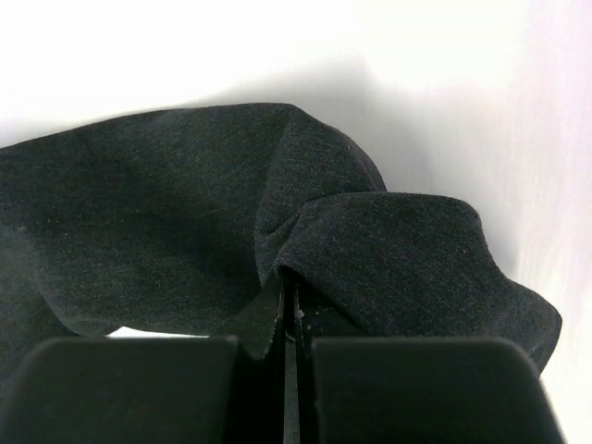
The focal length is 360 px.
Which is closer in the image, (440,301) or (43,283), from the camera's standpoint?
(440,301)

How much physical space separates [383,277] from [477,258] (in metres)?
0.045

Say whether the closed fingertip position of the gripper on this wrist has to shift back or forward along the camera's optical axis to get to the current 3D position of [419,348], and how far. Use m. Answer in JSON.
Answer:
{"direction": "back", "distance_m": 0.115}

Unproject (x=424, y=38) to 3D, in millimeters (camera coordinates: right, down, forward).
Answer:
(74, -104, 203)

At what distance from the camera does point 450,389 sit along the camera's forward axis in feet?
0.104

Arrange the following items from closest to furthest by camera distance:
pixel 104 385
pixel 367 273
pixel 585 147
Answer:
pixel 104 385 → pixel 367 273 → pixel 585 147

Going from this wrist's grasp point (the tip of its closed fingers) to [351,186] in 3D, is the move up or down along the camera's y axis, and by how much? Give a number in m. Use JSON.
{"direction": "up", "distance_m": 0.038}

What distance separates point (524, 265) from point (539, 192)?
44 millimetres

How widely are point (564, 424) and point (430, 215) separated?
0.621 ft

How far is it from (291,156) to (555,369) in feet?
0.687

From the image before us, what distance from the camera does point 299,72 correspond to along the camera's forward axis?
215 millimetres

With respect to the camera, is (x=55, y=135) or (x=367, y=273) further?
(x=55, y=135)

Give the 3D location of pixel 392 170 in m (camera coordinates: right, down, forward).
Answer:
(0.059, -0.031, 0.216)

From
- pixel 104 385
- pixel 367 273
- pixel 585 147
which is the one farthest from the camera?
pixel 585 147

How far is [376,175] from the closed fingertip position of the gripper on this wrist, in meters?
0.084

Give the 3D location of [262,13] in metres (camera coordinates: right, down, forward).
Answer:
(-0.019, -0.124, 0.212)

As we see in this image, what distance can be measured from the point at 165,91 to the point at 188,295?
5.05 inches

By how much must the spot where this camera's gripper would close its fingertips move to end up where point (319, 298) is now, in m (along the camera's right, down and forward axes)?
(0.009, 0.002, -0.042)

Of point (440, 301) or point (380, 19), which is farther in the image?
point (380, 19)

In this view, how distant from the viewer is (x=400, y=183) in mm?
217

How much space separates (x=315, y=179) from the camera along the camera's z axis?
173mm

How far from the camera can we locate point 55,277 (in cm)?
22.6

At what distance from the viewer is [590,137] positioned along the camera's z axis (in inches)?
7.88

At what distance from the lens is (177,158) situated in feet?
0.735

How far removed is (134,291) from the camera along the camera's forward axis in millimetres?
221

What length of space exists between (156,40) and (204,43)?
31mm

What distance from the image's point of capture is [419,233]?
5.87 inches
